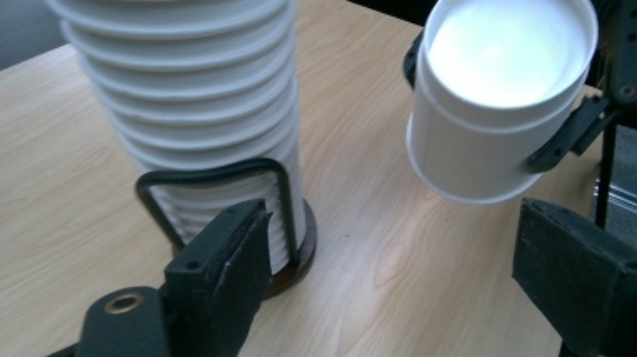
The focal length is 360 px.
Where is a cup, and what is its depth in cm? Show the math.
Location: (507, 50)
Edge pixels: (416, 86), (570, 107)
Span in pixels = √((570 − 416)² + (107 − 86)²) = 155 px
True span ≈ 6.0 cm
Distance = focal length × true span / span in pixels = 360 × 6.0 / 155 = 13.9 cm
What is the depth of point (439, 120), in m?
0.152
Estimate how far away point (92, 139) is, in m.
0.340
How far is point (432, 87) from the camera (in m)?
0.143
